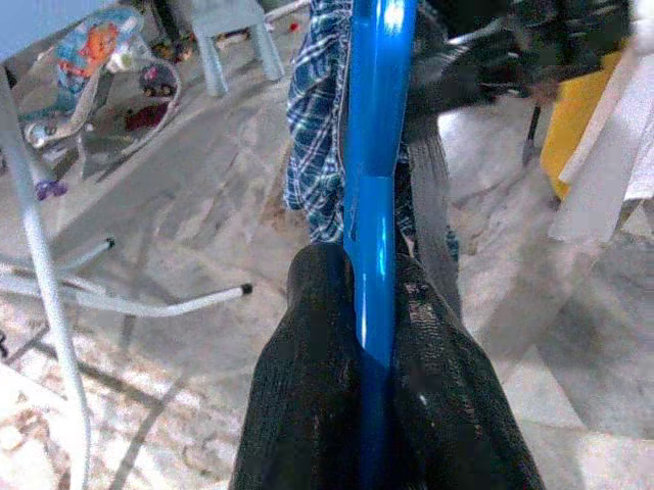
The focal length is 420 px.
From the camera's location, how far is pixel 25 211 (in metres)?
0.549

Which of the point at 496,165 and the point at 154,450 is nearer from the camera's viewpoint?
the point at 154,450

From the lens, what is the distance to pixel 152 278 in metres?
1.067

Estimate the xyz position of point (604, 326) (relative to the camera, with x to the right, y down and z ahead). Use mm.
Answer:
(557, 166, 846)

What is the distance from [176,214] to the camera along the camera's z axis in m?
1.226

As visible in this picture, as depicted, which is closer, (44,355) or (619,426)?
(619,426)

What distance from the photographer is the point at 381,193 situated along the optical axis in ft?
0.236

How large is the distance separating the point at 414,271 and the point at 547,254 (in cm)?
102.6

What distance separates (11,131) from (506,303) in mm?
901

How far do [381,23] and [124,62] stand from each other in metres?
1.639

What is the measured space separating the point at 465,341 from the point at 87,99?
161.0 cm

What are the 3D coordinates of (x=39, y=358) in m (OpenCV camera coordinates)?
(-0.675, 0.262, 0.953)

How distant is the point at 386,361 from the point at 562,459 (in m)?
0.806

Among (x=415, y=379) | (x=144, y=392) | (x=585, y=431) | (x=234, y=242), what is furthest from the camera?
(x=234, y=242)

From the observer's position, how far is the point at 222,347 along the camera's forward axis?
35.74 inches

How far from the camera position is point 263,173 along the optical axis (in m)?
1.316

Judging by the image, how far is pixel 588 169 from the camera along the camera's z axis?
702 mm

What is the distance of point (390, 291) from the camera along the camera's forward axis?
0.067 metres

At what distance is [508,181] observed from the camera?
3.818 ft

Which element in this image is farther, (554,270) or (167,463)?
(554,270)

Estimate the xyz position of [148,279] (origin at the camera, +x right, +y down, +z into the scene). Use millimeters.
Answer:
(-473, 88, 1069)

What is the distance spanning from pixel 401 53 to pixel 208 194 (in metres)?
1.271

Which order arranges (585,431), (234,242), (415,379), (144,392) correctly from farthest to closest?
(234,242), (144,392), (585,431), (415,379)
